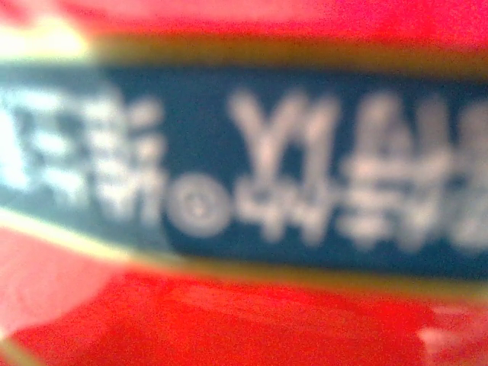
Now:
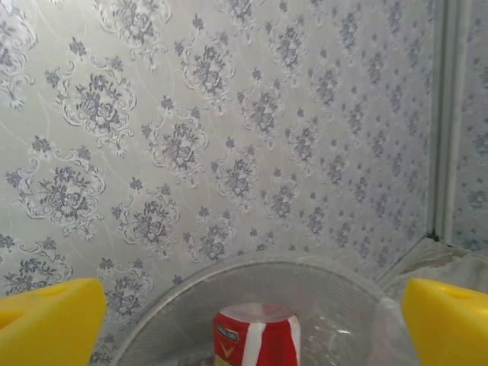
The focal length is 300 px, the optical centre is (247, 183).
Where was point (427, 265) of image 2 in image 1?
out of view
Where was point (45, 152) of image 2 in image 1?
out of view
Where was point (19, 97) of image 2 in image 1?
out of view
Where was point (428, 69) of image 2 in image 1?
out of view
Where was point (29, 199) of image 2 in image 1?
out of view
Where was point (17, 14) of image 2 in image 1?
out of view
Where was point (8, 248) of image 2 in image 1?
out of view
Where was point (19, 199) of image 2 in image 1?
out of view
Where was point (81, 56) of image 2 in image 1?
out of view
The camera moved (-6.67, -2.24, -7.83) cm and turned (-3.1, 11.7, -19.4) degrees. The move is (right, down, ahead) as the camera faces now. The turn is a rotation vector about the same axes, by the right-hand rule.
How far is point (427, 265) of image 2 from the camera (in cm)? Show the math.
Match in image 1: out of view, so can't triangulate
Depth by eye ≈ 63.4 cm
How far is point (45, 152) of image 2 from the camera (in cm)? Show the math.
Match in image 1: out of view, so can't triangulate
Depth by eye ≈ 25.1 cm
